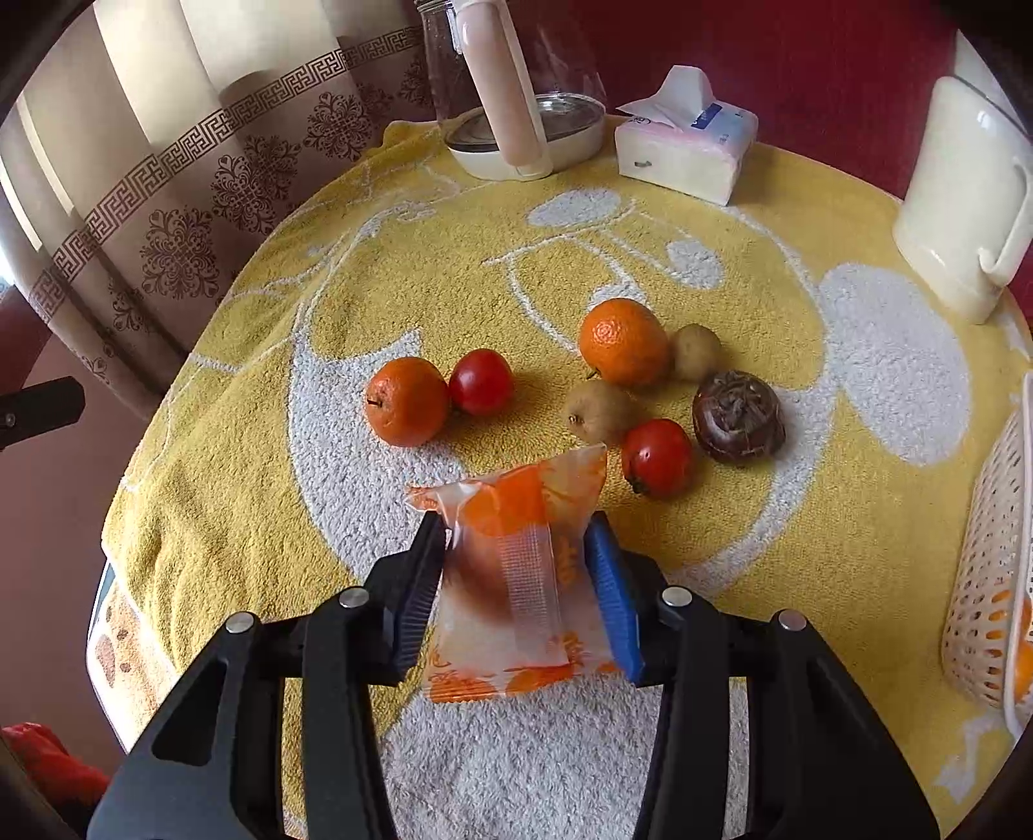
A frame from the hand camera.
What depth does the camera see the tissue pack at pixel (x=684, y=142) at? (Unit: centimetres)
Answer: 20.5 cm.
How distant is the yellow towel at pixel (x=271, y=517) from the tissue pack at pixel (x=684, y=142)? (Unit: centimetres)
Answer: 34.7 cm.
From this vantage point, how far off is the wrapped orange at pixel (x=516, y=574)? (Unit: centimetres)
Answer: 10.6 cm.
Please check if the red fruit at pixel (x=481, y=382)'s width goes beyond 1.2 cm. True or false?
Answer: True.
How far off is the wrapped orange at pixel (x=516, y=574) from the red fruit at pixel (x=481, y=382)? (Unit: centimetres)
Answer: 8.6 cm.
What's the depth of the yellow towel at pixel (x=271, y=517) in this frame? (Unit: centimetres)
Answer: 17.9 cm.
